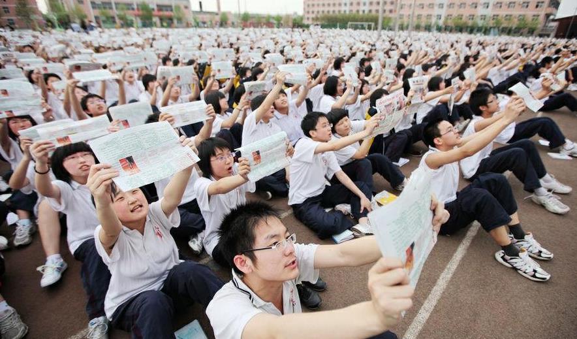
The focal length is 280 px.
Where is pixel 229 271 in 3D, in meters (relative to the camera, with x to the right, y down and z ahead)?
(-0.62, 1.06, 2.89)

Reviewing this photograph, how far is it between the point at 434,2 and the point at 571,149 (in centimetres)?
6337

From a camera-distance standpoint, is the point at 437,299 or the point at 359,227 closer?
the point at 437,299

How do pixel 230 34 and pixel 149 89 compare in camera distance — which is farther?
pixel 230 34

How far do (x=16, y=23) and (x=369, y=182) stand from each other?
58.9 meters

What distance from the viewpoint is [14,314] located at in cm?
224

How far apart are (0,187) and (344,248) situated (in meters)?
5.47

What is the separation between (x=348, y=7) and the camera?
7156 centimetres

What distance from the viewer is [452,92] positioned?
197 inches

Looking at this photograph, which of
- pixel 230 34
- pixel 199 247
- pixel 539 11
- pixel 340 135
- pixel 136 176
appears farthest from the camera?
pixel 539 11

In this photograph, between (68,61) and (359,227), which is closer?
(359,227)

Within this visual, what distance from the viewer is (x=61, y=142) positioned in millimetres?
2602

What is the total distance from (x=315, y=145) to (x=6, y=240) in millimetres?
3850

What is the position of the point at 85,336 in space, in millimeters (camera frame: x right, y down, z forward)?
(-1654, 1364, 2258)

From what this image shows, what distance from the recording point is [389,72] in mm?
6496

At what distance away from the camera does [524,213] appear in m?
3.66

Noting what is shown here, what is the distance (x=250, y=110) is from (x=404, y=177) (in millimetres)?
2947

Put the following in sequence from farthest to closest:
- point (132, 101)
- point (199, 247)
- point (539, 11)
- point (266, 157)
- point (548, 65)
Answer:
point (539, 11), point (548, 65), point (132, 101), point (199, 247), point (266, 157)

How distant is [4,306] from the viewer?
221 cm

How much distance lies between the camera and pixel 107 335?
2.18 meters

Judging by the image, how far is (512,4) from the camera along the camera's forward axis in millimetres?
46531

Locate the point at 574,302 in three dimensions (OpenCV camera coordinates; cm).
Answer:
(251, 116, 243)

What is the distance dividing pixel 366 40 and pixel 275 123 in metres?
16.4
